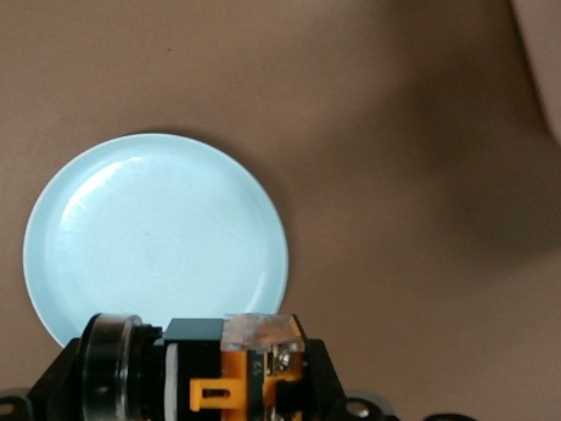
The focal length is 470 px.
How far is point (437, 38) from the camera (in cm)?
33.0
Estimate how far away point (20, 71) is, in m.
0.33
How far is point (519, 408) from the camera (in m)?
0.39
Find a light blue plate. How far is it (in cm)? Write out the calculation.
Location: (152, 226)
Edge pixels: (23, 251), (276, 213)
Size in the image = sqrt((276 - 23)^2 + (251 - 213)^2) = 256 px
Real size ≈ 18.0 cm
Depth = focal length * real size / size in the image = 470 * 18.0 / 256 = 33.0 cm
